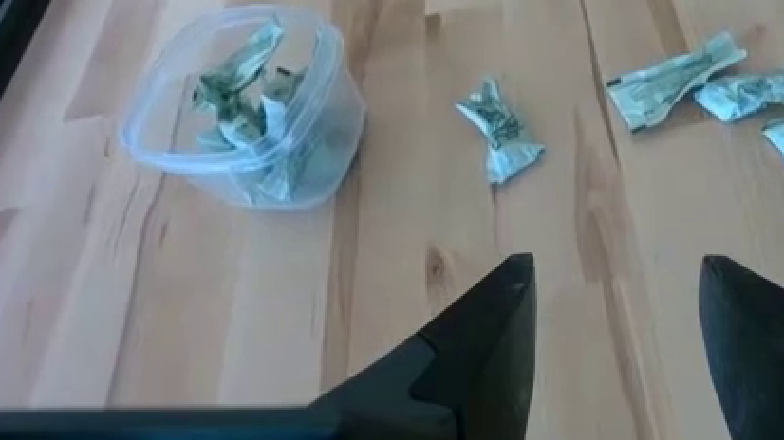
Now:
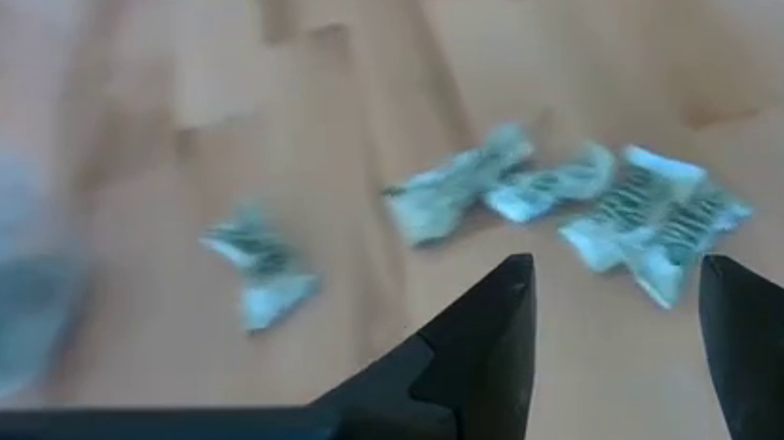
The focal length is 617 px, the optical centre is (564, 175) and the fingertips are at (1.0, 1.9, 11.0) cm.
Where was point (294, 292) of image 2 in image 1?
[526, 157]
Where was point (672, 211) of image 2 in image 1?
out of view
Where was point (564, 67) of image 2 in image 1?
out of view
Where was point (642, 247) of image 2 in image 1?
out of view
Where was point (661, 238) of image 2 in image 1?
out of view
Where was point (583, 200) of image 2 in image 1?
out of view
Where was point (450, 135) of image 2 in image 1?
[665, 37]
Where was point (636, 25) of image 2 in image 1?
out of view
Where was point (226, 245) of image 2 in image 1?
[472, 113]
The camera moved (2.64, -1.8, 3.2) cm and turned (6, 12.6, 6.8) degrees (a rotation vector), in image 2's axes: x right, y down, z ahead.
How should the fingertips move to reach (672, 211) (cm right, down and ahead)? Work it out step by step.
Same point in image 1: out of view, so can't triangulate
Depth: about 23.4 cm
Right of the camera = (x - centre x) * depth / focal length = (672 - 564) * 23.4 / 617 = 4.1 cm
Down from the camera = (y - centre y) * depth / focal length = (211 - 175) * 23.4 / 617 = 1.4 cm
From the fingertips = (right, down, depth) - fingertips = (4.1, 1.4, 23.4) - (1.0, 1.9, 11.0) = (3.1, -0.5, 12.4) cm
Is that point where the fingertips would close? no
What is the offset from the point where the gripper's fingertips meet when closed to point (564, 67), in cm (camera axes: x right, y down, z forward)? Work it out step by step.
Same point in image 1: out of view, so can't triangulate
Depth: about 29.7 cm
Right of the camera = (x - centre x) * depth / focal length = (564 - 564) * 29.7 / 617 = 0.0 cm
Down from the camera = (y - centre y) * depth / focal length = (67 - 175) * 29.7 / 617 = -5.2 cm
From the fingertips = (right, down, depth) - fingertips = (0.0, -5.2, 29.7) - (1.0, 1.9, 11.0) = (-1.0, -7.1, 18.7) cm
Is that point where the fingertips would close? no
